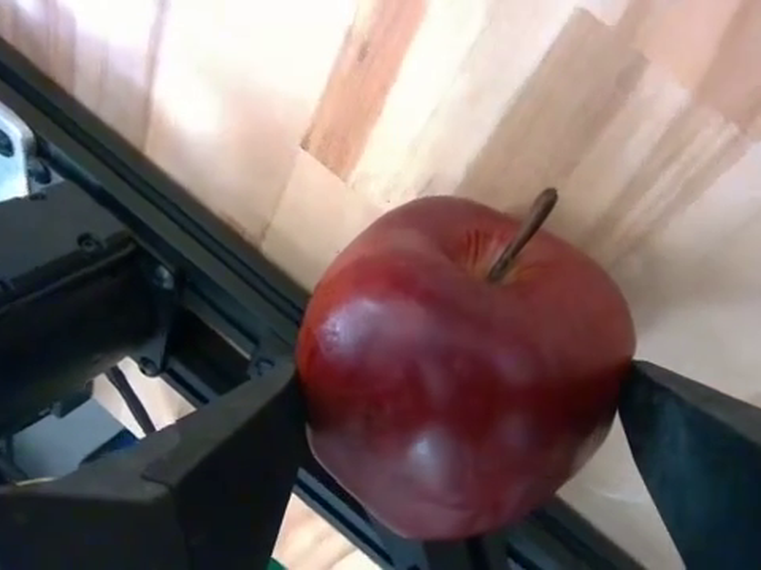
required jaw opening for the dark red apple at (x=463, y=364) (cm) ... 6.0
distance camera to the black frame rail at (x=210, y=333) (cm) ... 17.4
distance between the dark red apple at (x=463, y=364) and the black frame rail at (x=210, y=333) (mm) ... 119
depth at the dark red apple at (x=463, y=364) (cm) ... 8.4
